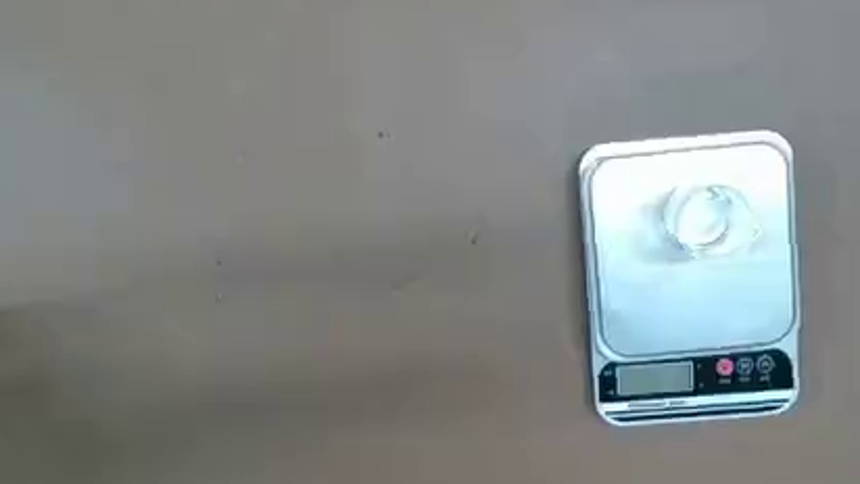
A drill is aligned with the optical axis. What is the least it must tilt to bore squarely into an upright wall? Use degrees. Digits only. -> 81
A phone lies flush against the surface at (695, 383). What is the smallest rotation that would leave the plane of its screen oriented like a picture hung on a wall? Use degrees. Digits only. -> 81
